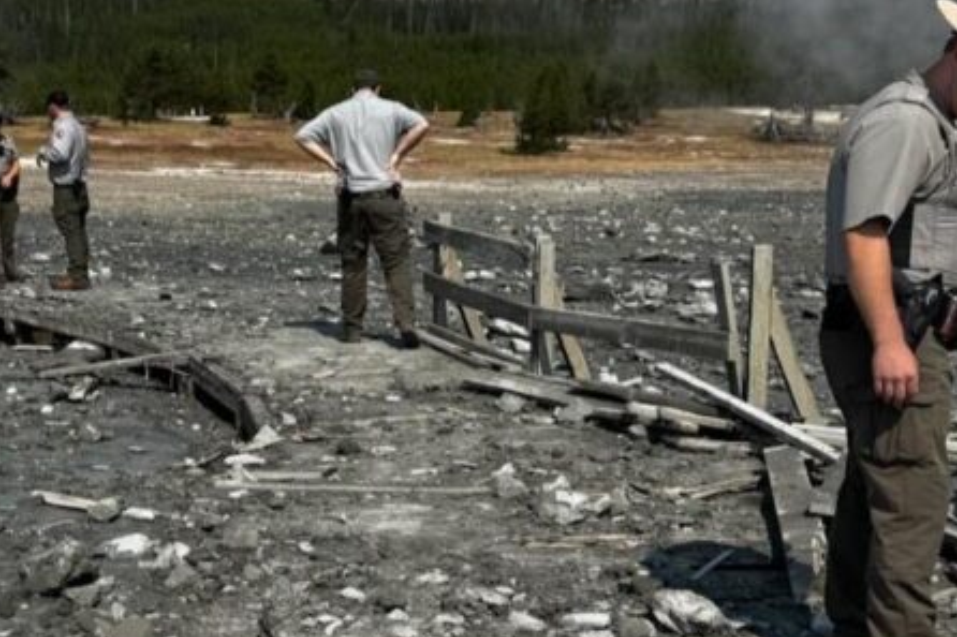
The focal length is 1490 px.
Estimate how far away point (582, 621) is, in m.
5.94
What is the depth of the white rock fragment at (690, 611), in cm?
581.2
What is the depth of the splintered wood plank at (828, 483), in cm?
686.7
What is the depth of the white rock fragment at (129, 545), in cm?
720.3
